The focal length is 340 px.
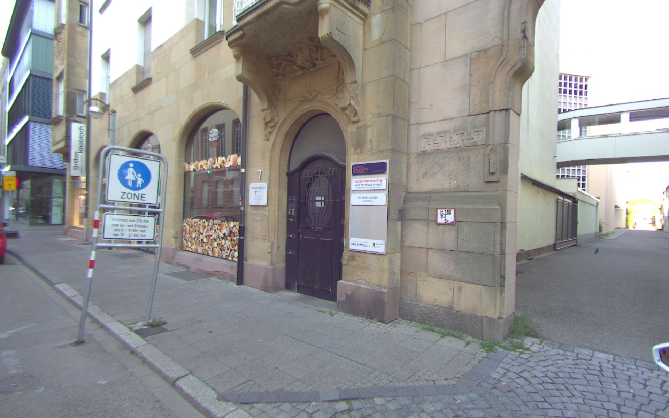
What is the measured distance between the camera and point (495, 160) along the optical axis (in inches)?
156

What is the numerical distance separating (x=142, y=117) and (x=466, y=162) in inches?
389

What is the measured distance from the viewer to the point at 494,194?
13.0ft

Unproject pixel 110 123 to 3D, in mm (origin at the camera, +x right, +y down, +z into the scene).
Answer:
(-7735, -2881, 11744)

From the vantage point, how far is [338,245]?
5.15 meters

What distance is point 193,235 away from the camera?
336 inches

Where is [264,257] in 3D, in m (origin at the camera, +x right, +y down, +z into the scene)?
(-1.31, 0.80, 6.25)

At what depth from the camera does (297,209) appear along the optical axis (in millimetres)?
6123

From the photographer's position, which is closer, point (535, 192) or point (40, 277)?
point (40, 277)

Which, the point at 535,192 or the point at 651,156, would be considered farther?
the point at 651,156

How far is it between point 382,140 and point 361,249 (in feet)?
4.74

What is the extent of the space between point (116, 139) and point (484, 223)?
41.7 ft

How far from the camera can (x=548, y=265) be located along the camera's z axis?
831cm

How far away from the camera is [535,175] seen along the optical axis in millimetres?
11210

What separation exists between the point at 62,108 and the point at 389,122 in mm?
16326

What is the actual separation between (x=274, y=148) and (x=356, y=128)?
1.96 metres

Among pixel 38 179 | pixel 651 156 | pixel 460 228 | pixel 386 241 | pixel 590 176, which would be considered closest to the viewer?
pixel 460 228

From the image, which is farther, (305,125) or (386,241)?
(305,125)

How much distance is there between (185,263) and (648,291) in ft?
30.5

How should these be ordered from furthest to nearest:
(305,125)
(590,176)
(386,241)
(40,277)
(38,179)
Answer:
1. (590,176)
2. (38,179)
3. (40,277)
4. (305,125)
5. (386,241)

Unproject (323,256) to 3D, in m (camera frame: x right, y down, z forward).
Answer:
(-0.22, 0.72, 5.67)

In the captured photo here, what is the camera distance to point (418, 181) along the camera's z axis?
4.64 metres

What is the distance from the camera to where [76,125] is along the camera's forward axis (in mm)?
14558
